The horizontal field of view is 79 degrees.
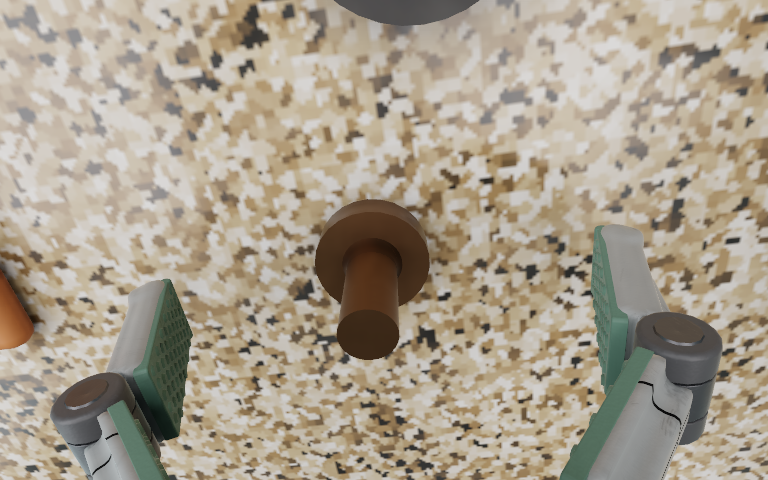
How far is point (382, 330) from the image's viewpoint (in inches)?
5.18

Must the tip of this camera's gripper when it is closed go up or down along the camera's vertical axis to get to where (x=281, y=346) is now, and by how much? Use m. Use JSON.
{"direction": "down", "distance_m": 0.032}

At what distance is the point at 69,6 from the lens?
143 millimetres

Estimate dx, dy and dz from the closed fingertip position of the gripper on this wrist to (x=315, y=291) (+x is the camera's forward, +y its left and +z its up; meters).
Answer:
(0.031, 0.027, -0.006)

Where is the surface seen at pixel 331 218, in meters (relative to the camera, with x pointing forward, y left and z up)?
(0.171, 0.019, 0.008)

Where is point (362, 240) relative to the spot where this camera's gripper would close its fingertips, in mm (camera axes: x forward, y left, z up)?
(7, 7, 14)

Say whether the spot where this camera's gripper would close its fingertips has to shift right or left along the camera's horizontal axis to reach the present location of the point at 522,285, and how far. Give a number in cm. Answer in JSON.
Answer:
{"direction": "right", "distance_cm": 5.7}

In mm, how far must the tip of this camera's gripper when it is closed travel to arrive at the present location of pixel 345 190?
37

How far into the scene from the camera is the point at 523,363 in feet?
0.67

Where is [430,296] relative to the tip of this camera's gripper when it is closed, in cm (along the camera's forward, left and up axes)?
(3.2, -2.0, -0.9)

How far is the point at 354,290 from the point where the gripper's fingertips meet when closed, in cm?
2.0

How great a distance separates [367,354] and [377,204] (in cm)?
5.6

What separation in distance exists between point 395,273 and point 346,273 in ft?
0.06

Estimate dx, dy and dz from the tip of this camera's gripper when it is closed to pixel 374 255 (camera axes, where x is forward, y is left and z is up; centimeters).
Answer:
(-0.1, 0.2, 0.9)

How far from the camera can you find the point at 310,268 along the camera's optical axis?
0.603ft

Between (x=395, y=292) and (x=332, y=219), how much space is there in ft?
0.13

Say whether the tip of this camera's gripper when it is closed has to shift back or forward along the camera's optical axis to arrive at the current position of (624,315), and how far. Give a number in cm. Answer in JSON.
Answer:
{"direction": "back", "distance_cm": 5.1}

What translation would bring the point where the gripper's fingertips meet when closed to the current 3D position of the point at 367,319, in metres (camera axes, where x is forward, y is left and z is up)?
(-0.028, 0.004, -0.008)

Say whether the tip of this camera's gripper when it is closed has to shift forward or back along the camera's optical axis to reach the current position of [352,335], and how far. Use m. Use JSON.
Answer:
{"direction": "back", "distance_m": 0.025}

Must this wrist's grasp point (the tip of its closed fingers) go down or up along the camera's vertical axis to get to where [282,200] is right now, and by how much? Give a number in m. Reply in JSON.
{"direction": "up", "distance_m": 0.029}
